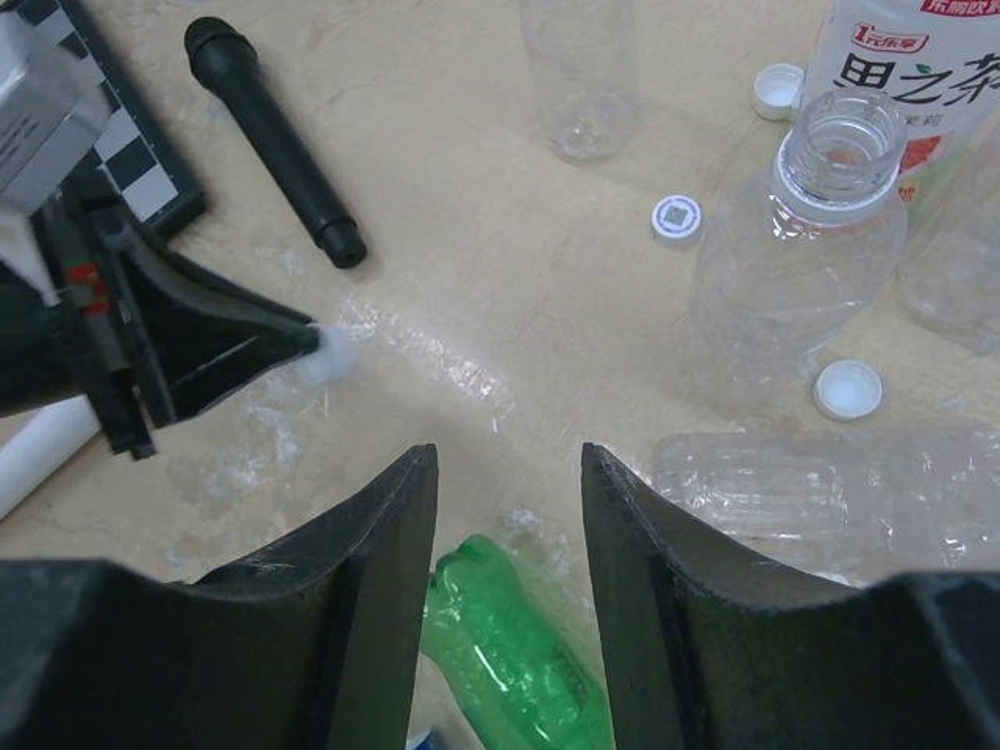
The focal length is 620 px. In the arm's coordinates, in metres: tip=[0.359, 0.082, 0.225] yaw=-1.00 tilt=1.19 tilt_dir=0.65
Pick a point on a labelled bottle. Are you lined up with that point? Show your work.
Labelled bottle: at (525, 694)
Where the gripper would land if lowered vertically: (588, 527)
Offset right in the picture ≈ -0.027 m
Offset up in the picture ≈ -0.080 m
Picture right, in the arm's axes = (cos(yaw), sin(yaw)) = (cos(-1.00), sin(-1.00)) = (0.540, -0.841)
Picture up, in the arm's axes = (-sin(yaw), cos(yaw)) = (0.841, 0.540)
Move = offset right × picture right + offset up × picture up = -0.027 × (0.540, -0.841) + (-0.080) × (0.841, 0.540) = (-0.082, -0.020) m
Target = tip + move = (0.359, 0.082) + (-0.082, -0.020) = (0.277, 0.062) m
Distance to move = √((-0.082)² + (-0.020)²) = 0.084 m
Lined up (within 0.02 m)? 0.084 ≥ 0.02, so no
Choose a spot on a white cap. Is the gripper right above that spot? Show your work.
White cap: at (849, 386)
Where the gripper would land if lowered vertically: (588, 527)
Offset right in the picture ≈ 0.143 m
Offset up in the picture ≈ 0.069 m
Picture right, in the arm's axes = (cos(yaw), sin(yaw)) = (cos(-1.00), sin(-1.00)) = (0.540, -0.841)
Picture up, in the arm's axes = (-sin(yaw), cos(yaw)) = (0.841, 0.540)
Move = offset right × picture right + offset up × picture up = 0.143 × (0.540, -0.841) + 0.069 × (0.841, 0.540) = (0.135, -0.083) m
Target = tip + move = (0.359, 0.082) + (0.135, -0.083) = (0.494, -0.001) m
Distance to move = √(0.135² + (-0.083)²) = 0.158 m
Lined up (within 0.02 m)? 0.158 ≥ 0.02, so no
